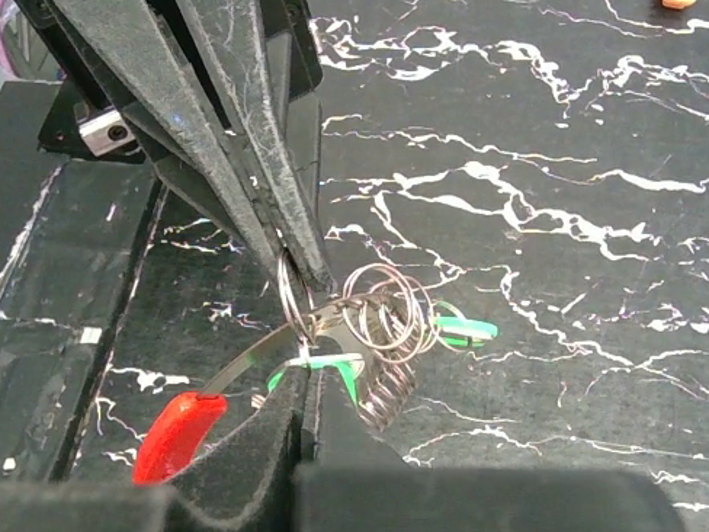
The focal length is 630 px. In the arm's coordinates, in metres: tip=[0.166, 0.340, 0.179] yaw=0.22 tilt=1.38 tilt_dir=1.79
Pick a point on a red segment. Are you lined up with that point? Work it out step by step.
Red segment: at (185, 422)
Going straight down, the gripper lands at: (331, 511)
Gap right in the picture ≈ -0.034 m
Gap up in the picture ≈ -0.005 m (as if seen from straight overhead; perspective puts the point's pixel above the landing spot)
Picture right, in the arm's axes = (cos(yaw), sin(yaw)) = (cos(0.22), sin(0.22)) = (0.976, 0.218)
Picture up, in the arm's axes = (-sin(yaw), cos(yaw)) = (-0.218, 0.976)
Move = gap right × picture right + gap up × picture up = -0.034 × (0.976, 0.218) + (-0.005) × (-0.218, 0.976) = (-0.032, -0.012) m
Goal = tip + move = (0.166, 0.340) + (-0.032, -0.012) = (0.134, 0.328) m
Distance to move = √((-0.032)² + (-0.012)²) = 0.034 m
Lined up (within 0.02 m)? 0.034 ≥ 0.02, so no
